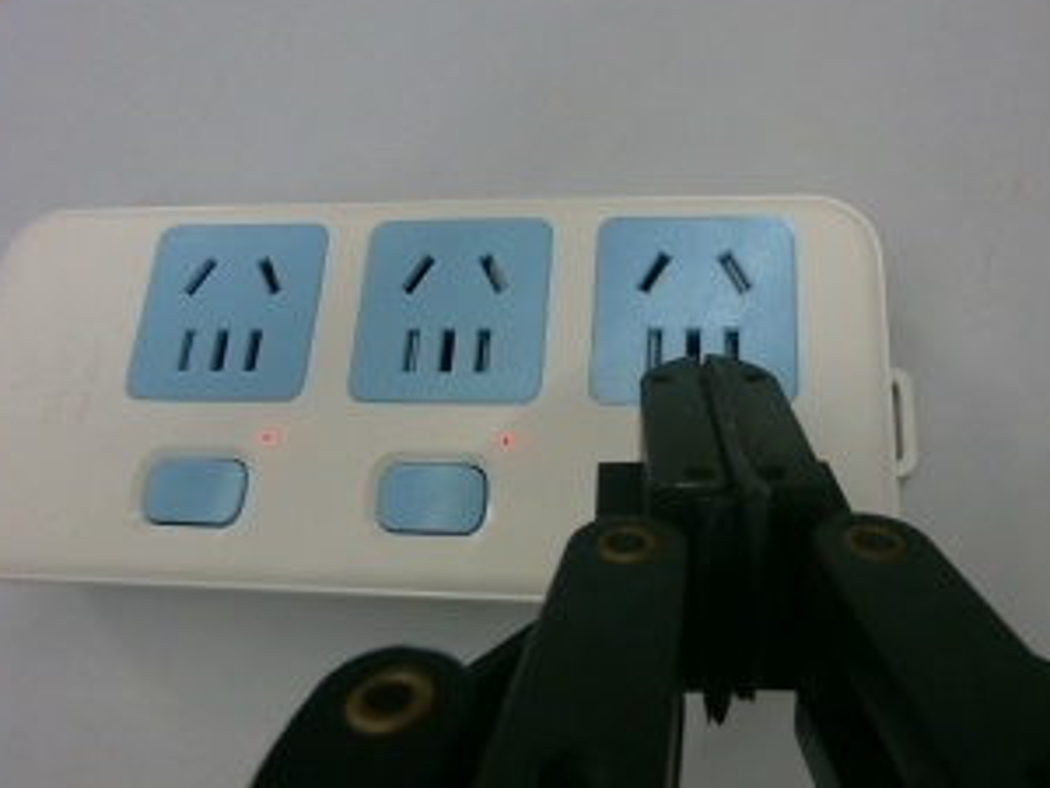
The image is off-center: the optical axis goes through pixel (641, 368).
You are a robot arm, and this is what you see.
Input: What is the 3D position of the power strip relative to the camera, given as x, y, z in cm with axes x right, y down, z forward?
Output: -5.9, 0.4, 13.1
Input: Estimate the offset from the camera to the blue button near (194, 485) in cm, expressed along x right, y down, z forward.
Output: -7.6, 2.0, 12.9
